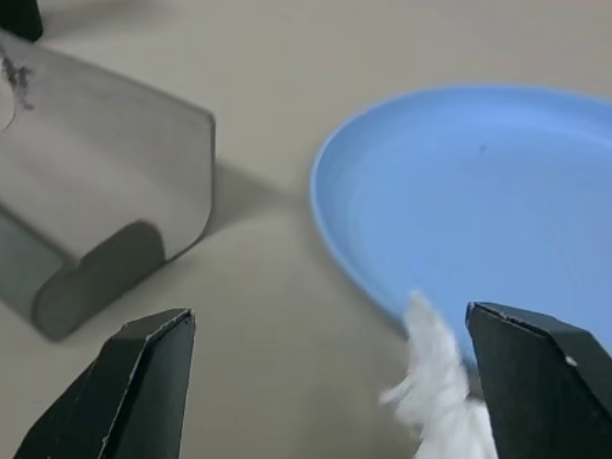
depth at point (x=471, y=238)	8.6 inches
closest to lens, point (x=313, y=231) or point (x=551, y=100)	point (x=313, y=231)
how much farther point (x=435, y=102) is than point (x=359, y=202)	1.8 inches
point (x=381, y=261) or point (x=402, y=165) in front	point (x=381, y=261)
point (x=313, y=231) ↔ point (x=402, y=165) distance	2.3 inches
